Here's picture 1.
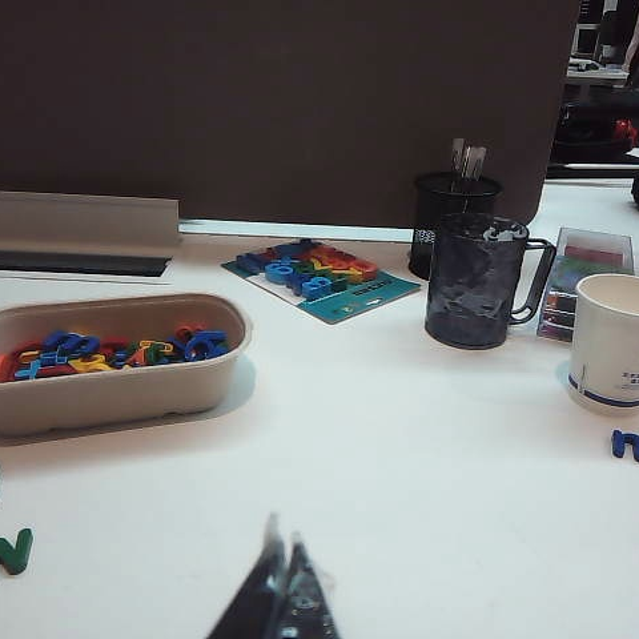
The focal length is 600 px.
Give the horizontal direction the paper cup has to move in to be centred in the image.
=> Left
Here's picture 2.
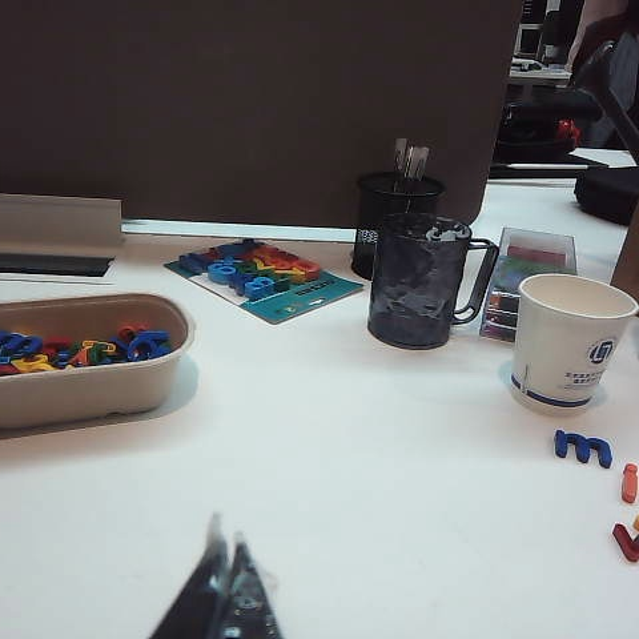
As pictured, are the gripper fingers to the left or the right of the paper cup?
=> Left
